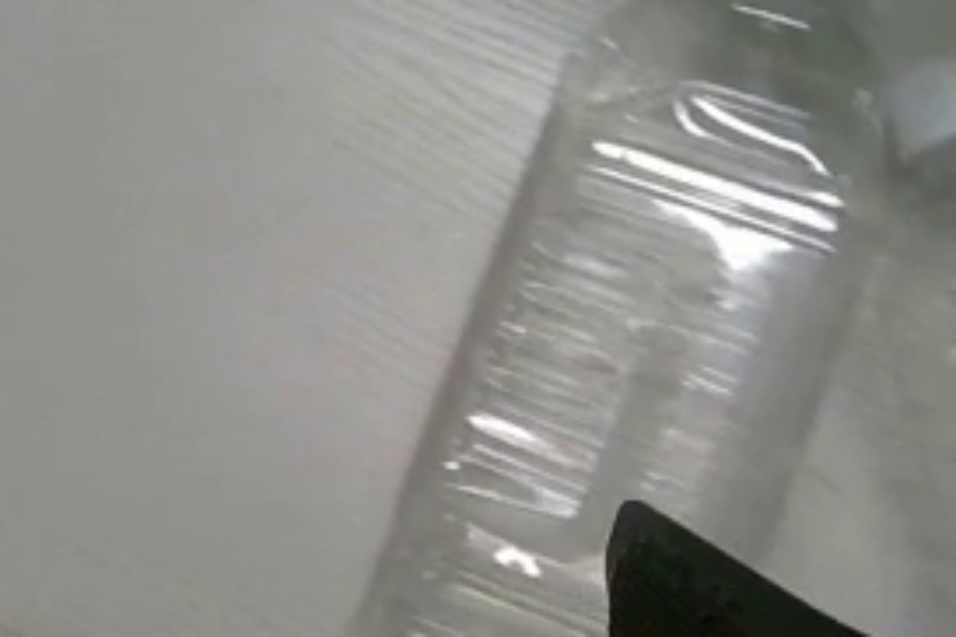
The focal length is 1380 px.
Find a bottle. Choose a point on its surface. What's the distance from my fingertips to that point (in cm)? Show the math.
Where the fingertips would meet: at (219, 534), depth ≈ 14.9 cm
Bottle: at (663, 309), depth ≈ 37.1 cm
Ahead = object depth − fingertip depth = 37.1 − 14.9 = 22.2 cm
Right of the fingertips ≈ 11.1 cm
Down from the fingertips ≈ -3.6 cm
Straight-line distance = √(ahead² + right² + down²) = √(22.2² + 11.1² + (-3.6)²) = 25.1 cm
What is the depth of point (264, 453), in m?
0.39
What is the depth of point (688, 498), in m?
0.36
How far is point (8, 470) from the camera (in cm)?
40.0
